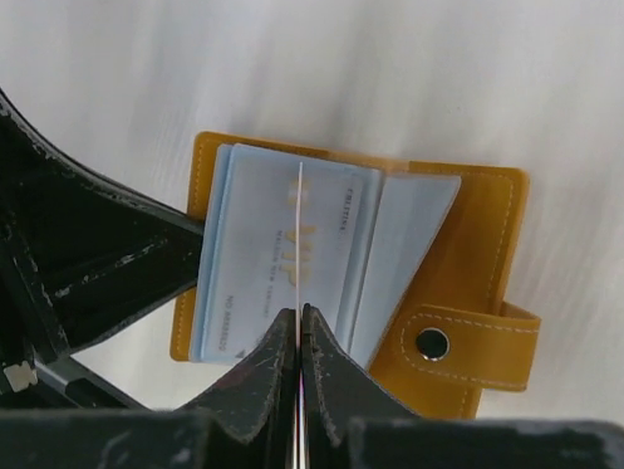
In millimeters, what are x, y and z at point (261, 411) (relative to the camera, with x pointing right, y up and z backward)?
(-8, -27, -74)

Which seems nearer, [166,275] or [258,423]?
[258,423]

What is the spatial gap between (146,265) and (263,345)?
0.097m

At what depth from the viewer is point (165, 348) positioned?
0.897ft

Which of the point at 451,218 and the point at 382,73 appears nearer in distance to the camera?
the point at 451,218

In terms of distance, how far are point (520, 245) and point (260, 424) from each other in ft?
0.505

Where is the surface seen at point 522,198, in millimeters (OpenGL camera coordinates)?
(75, 13, -175)

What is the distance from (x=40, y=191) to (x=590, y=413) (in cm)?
21.1

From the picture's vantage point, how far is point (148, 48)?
273 mm

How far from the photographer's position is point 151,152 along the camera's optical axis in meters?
0.274

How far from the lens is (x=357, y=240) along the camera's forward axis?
0.203 m

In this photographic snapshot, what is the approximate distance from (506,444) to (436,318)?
0.488 feet

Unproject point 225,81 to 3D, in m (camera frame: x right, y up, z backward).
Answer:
(-0.044, 0.077, -0.251)

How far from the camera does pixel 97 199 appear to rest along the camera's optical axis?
0.568 feet

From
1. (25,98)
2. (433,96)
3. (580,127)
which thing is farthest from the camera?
(25,98)

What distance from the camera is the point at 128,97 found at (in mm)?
281

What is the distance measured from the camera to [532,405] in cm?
19.0

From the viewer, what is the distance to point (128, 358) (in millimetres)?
287

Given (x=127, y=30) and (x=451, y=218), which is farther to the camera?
(x=127, y=30)

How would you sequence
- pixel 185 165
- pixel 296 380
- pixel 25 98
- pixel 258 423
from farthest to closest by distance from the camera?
pixel 25 98, pixel 185 165, pixel 296 380, pixel 258 423

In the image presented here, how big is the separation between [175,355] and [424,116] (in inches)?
6.05

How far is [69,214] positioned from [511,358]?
0.523 ft

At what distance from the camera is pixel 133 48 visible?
0.912 feet
